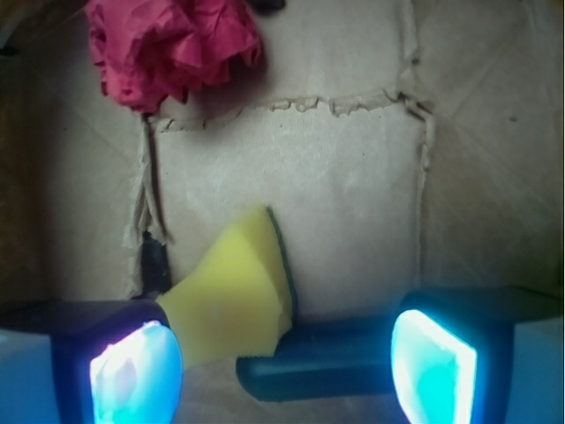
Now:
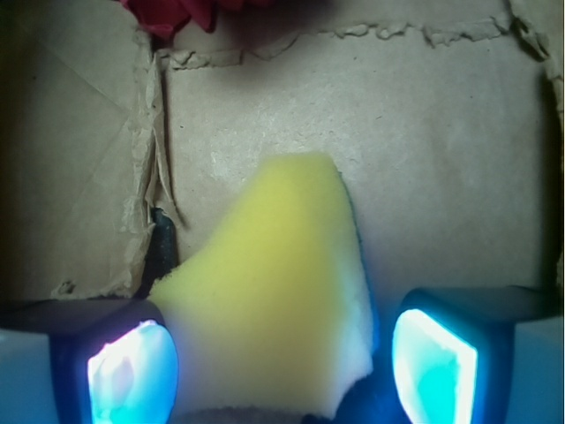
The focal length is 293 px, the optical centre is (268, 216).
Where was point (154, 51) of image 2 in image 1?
[143, 121]
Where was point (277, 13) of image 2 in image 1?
[228, 91]
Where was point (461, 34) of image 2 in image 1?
[358, 106]
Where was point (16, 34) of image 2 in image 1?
[46, 93]
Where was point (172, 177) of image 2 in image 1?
[161, 208]
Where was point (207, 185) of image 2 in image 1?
[185, 213]
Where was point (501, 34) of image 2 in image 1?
[392, 103]
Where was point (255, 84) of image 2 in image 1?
[214, 144]
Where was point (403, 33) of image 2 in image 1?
[315, 106]
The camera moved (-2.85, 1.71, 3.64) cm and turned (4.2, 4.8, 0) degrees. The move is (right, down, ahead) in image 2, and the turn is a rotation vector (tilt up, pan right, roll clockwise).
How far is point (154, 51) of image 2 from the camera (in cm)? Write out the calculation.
Same point in image 1: (143, 121)
Lens distortion: too large to triangulate
Depth by eye ≈ 8.6 cm
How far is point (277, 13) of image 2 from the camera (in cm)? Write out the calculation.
Same point in image 1: (228, 91)
Lens distortion: too large to triangulate
Depth by eye ≈ 8.2 cm
